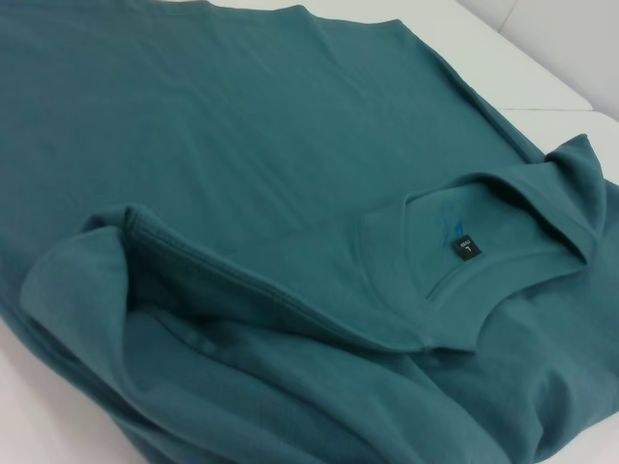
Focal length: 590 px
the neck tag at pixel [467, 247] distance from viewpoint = 38.0 centimetres.
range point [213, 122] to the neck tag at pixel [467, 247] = 18.2 centimetres.
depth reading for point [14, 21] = 37.4 centimetres.
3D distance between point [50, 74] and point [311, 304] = 20.8 centimetres.
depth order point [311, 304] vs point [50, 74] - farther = Point [50, 74].
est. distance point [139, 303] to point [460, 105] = 42.9 centimetres.
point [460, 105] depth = 58.6 centimetres.
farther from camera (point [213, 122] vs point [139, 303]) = Point [213, 122].
